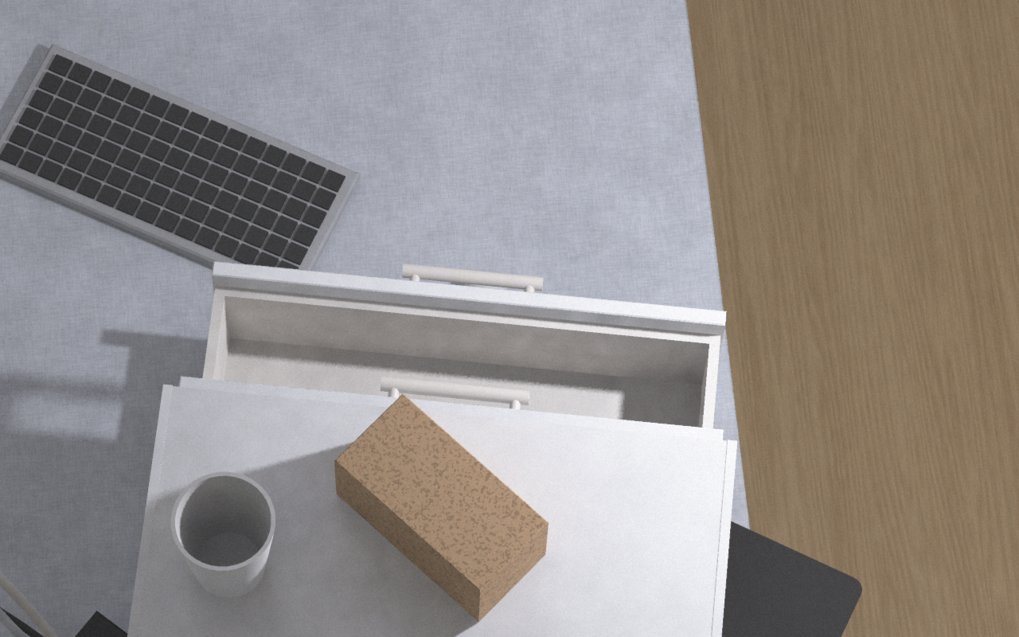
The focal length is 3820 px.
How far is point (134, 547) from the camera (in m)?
3.220
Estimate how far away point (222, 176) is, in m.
3.333
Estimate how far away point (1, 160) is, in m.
3.338
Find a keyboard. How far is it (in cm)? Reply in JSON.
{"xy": [170, 168], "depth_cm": 333.5}
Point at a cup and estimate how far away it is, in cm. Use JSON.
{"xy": [224, 531], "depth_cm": 271.2}
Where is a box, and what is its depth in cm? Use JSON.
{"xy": [441, 507], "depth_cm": 265.5}
